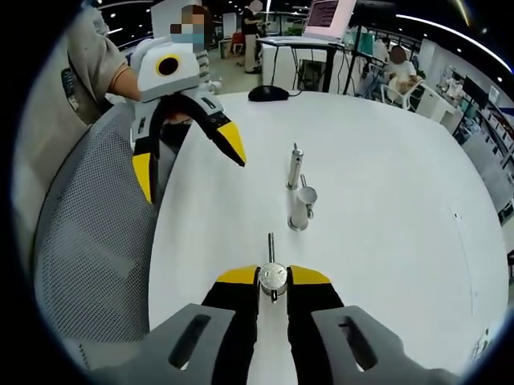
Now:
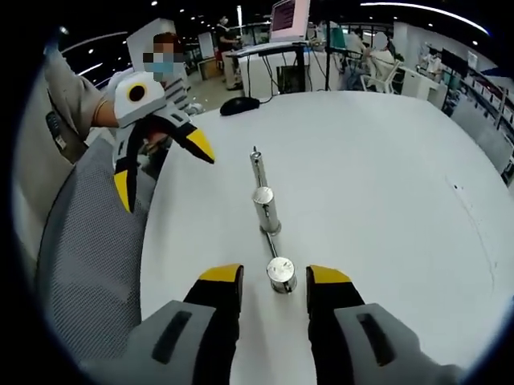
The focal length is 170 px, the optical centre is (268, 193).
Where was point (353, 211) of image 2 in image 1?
[370, 220]
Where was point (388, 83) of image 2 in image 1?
[406, 97]
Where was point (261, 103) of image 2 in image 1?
[290, 95]
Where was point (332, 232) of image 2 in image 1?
[351, 237]
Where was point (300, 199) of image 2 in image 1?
[326, 201]
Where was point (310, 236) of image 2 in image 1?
[332, 237]
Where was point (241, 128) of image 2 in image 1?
[269, 118]
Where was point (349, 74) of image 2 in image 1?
[371, 80]
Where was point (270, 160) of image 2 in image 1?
hidden
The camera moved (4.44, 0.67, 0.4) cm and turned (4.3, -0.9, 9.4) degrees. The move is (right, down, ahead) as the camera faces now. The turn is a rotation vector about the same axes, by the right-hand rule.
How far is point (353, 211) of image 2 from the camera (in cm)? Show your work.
Same point in image 1: (370, 220)
Lens distortion: too large to triangulate
Depth ≈ 19.9 cm
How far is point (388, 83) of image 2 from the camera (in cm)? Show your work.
Same point in image 1: (406, 97)
Lens distortion: too large to triangulate
Depth ≈ 128.4 cm
